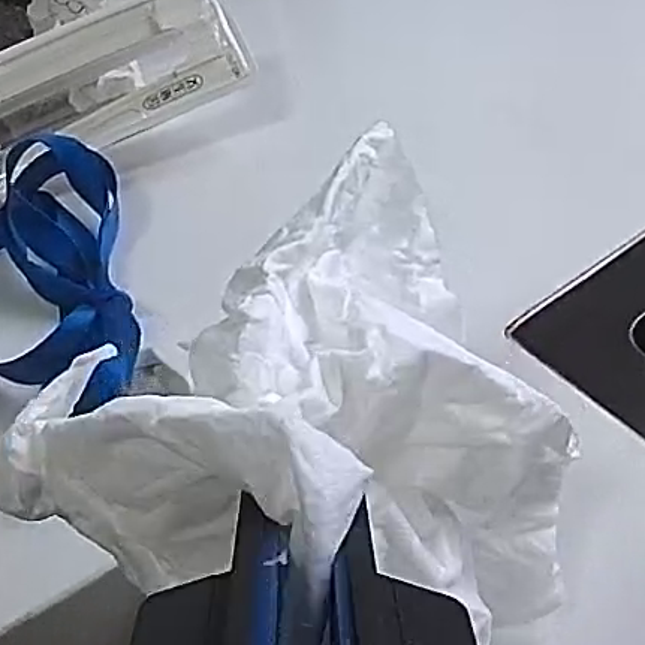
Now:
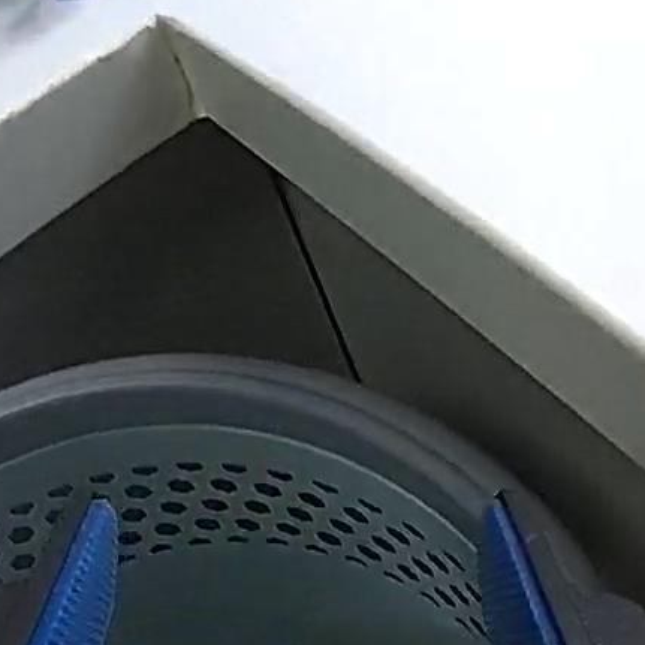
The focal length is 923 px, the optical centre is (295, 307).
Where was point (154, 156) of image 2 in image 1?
hidden
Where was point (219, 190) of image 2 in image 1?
hidden
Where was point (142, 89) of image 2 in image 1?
hidden
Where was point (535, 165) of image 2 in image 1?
out of view
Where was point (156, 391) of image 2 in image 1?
out of view
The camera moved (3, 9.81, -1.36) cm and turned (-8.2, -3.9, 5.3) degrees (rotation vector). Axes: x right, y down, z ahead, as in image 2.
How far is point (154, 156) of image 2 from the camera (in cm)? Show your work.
Match in image 1: hidden, so can't triangulate
Depth by eye ≈ 27.6 cm
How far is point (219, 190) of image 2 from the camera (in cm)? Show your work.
Match in image 1: hidden, so can't triangulate
Depth by eye ≈ 30.2 cm
